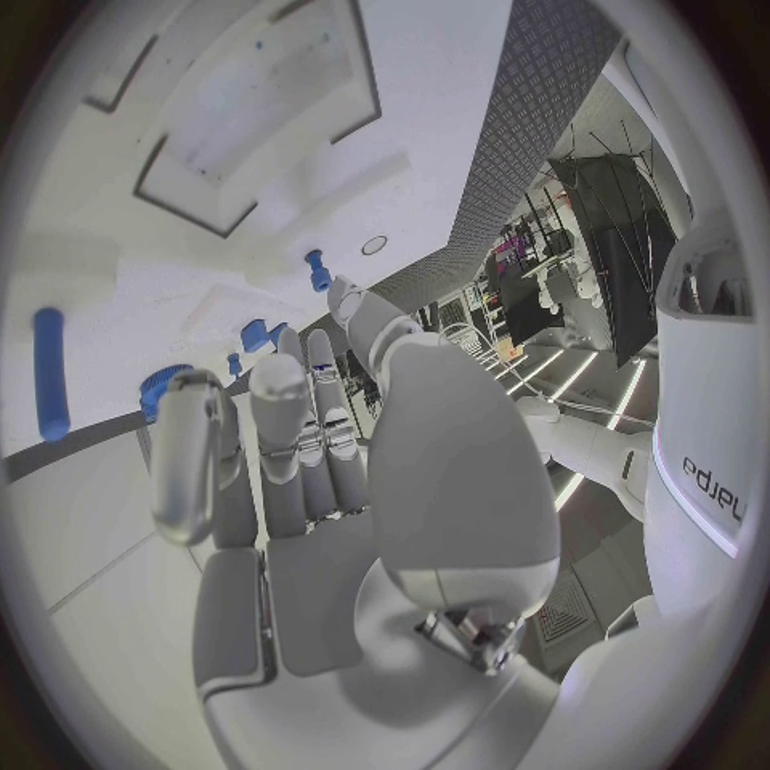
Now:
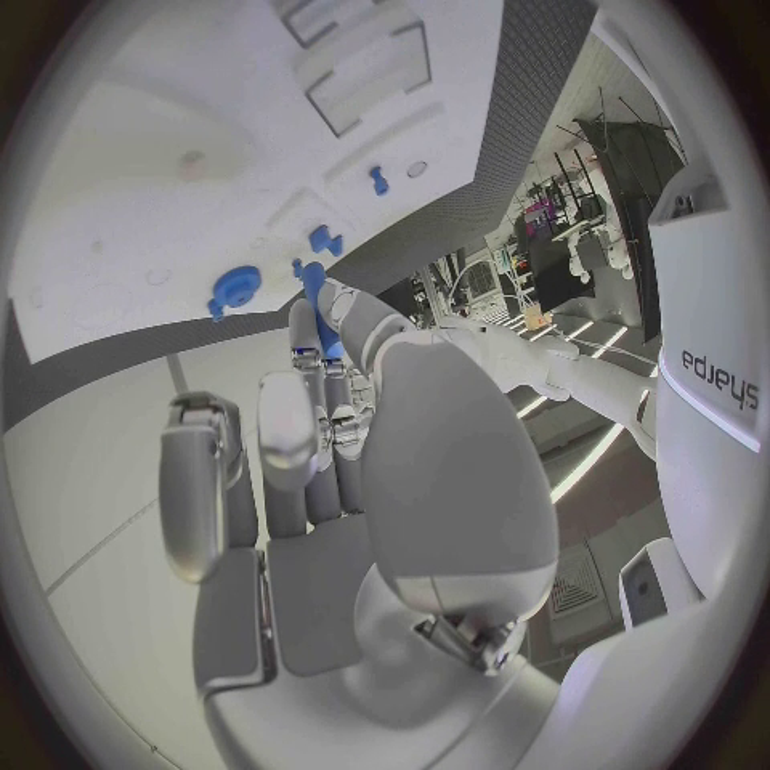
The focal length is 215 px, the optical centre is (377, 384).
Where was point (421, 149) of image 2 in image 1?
[378, 220]
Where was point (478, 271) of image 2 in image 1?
[451, 310]
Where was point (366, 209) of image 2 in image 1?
[308, 297]
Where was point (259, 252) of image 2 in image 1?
[183, 353]
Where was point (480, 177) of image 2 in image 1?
[455, 239]
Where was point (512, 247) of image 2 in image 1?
[483, 284]
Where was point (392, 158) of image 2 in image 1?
[336, 236]
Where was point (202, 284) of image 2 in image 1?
[128, 387]
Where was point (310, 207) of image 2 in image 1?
[233, 306]
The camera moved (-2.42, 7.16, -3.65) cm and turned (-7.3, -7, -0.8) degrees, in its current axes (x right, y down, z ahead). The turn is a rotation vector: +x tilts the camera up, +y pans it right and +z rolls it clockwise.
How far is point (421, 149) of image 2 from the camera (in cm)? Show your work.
Same point in image 1: (378, 220)
Lens distortion: too large to triangulate
Depth ~ 15.6 cm
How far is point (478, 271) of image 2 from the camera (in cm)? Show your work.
Same point in image 1: (451, 310)
Lens distortion: too large to triangulate
Depth ~ 250.4 cm
